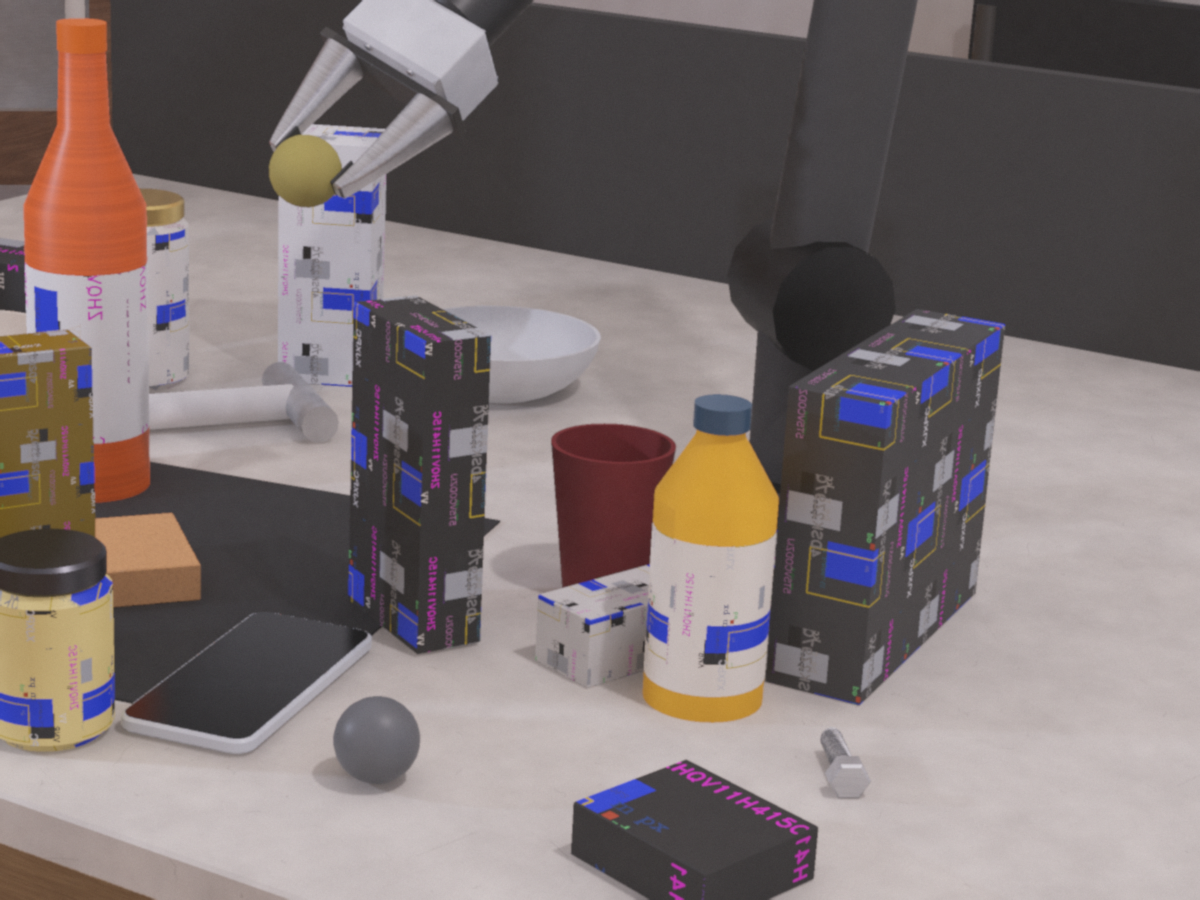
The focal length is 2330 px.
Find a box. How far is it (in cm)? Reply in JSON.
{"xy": [418, 471], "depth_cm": 126.0}
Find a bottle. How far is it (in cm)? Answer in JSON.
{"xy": [711, 572], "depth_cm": 120.4}
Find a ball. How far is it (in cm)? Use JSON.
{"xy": [376, 739], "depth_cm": 112.2}
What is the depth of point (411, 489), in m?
1.270
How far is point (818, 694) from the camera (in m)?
1.270
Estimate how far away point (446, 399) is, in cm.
125.1
